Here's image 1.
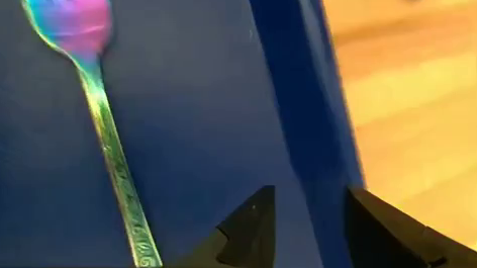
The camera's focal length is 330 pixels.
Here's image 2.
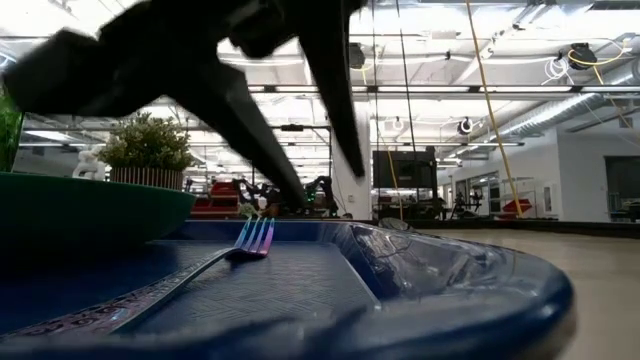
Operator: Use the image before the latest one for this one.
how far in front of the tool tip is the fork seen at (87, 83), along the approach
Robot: 2.7 cm more.
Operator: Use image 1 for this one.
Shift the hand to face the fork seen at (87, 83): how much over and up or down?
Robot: That's 8.2 cm left and 3.6 cm up.
